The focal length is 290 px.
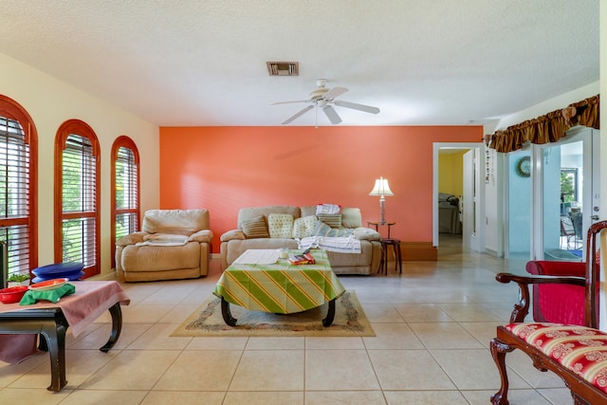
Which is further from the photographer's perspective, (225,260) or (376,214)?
(376,214)

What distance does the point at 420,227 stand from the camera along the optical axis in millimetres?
5262

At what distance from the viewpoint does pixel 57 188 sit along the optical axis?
3146 millimetres

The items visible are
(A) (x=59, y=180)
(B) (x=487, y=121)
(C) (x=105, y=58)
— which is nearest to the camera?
(C) (x=105, y=58)

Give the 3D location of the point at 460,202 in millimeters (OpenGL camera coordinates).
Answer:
(4482, 0, -8227)

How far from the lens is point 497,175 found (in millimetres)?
5004

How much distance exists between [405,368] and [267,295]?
1.14 metres

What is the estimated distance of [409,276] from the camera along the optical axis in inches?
159

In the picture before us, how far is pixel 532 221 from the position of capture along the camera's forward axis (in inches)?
167

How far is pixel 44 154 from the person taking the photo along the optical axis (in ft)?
9.84

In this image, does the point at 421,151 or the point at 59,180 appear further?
the point at 421,151

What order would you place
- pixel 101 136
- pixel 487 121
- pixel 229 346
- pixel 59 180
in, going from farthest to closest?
pixel 487 121
pixel 101 136
pixel 59 180
pixel 229 346

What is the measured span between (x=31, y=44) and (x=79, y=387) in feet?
8.86

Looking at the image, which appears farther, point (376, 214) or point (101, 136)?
point (376, 214)

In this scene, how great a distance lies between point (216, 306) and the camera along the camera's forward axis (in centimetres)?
292

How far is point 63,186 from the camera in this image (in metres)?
3.25

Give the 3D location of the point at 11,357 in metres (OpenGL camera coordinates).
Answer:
(-1.94, -1.03, -1.92)

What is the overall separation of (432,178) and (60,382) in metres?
5.37

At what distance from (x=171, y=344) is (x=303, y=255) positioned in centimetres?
131

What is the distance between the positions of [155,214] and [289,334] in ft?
10.4

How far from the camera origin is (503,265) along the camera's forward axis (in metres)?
4.59

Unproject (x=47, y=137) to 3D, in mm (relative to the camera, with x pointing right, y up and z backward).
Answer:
(-2703, 692, -3047)

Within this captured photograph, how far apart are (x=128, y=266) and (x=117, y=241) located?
0.38 metres
